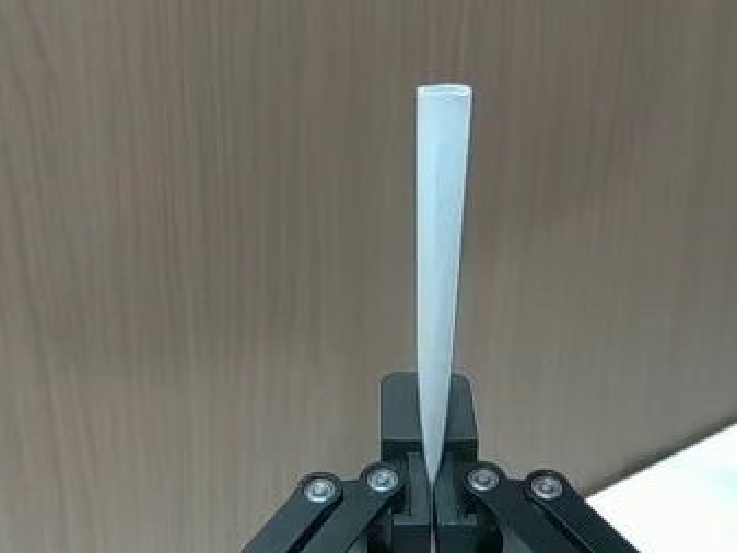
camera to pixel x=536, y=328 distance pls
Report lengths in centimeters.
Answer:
47.9 cm
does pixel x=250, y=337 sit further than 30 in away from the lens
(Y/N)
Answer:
N
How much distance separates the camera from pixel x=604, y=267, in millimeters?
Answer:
494 mm
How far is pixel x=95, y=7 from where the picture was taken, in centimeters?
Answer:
29.2 cm
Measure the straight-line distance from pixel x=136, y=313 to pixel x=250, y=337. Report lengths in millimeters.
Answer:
54 mm
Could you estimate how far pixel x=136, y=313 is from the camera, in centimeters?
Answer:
34.2 cm
